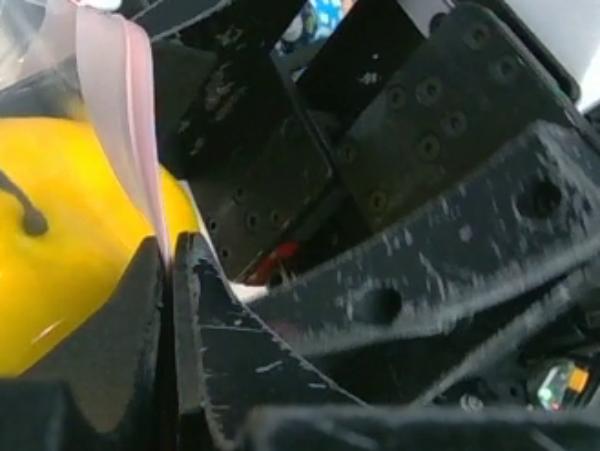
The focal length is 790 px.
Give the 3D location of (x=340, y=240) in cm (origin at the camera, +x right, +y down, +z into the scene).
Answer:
(0.9, 0.3, 20.2)

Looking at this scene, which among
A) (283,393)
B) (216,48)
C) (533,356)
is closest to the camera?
(283,393)

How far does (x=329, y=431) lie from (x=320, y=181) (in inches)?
6.39

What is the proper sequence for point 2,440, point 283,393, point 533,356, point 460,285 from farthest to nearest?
point 533,356 > point 460,285 > point 283,393 > point 2,440

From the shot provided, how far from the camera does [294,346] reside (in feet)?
0.48

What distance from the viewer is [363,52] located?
207 millimetres

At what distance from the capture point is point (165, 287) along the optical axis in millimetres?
117

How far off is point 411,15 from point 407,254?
0.07 m

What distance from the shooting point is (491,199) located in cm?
14.3

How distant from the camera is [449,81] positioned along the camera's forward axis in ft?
0.56

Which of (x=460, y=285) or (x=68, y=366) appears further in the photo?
(x=460, y=285)

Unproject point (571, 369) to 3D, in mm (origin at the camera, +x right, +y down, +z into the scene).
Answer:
(190, 101, 610)

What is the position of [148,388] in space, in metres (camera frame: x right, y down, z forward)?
(-0.015, 0.016, 0.080)

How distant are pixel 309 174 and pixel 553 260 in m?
0.07

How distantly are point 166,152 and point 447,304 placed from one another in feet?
0.36

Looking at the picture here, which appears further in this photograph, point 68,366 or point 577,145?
point 577,145

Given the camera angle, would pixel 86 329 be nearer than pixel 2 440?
No

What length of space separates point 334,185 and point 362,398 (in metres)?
0.05

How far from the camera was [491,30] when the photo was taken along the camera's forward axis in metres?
0.16

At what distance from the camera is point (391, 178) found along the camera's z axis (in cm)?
17.9

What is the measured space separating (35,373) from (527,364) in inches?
20.35

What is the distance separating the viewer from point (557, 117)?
0.15m

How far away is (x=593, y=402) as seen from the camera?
0.60 metres
